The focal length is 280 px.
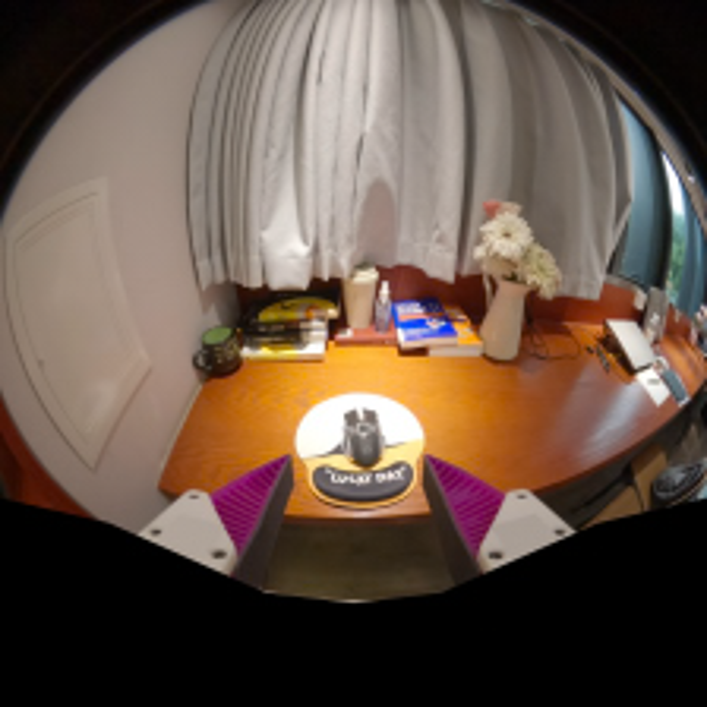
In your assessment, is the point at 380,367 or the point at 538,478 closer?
the point at 538,478

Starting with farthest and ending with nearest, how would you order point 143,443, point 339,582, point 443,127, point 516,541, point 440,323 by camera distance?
point 339,582 > point 440,323 > point 443,127 > point 143,443 > point 516,541

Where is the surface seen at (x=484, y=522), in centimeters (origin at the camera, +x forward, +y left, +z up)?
(8.0, -4.9, -6.4)

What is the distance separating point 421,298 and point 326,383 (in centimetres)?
41.8

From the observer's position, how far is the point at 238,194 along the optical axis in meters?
0.47

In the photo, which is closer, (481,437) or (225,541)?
(225,541)

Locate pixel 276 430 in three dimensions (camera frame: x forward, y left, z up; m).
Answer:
(0.502, 0.149, -0.150)

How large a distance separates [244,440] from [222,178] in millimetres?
571

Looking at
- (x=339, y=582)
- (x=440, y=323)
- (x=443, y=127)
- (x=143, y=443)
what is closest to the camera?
(x=143, y=443)

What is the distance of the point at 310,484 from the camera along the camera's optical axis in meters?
0.41

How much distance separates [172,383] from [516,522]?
1.964 feet

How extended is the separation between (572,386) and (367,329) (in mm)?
604

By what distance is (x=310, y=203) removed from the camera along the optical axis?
0.48 meters

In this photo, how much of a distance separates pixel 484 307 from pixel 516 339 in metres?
0.23

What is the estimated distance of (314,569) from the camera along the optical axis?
33.16 inches

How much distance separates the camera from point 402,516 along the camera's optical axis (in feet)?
1.20

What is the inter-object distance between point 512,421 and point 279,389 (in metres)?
0.51

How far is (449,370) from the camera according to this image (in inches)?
25.15

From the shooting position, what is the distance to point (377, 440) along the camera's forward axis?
44.5 cm

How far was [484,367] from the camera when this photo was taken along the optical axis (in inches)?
25.48

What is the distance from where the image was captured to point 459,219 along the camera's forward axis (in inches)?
20.93

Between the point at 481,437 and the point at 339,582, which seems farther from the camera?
the point at 339,582

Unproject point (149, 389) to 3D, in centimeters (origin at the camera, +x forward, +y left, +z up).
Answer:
(40.2, 37.6, -6.9)
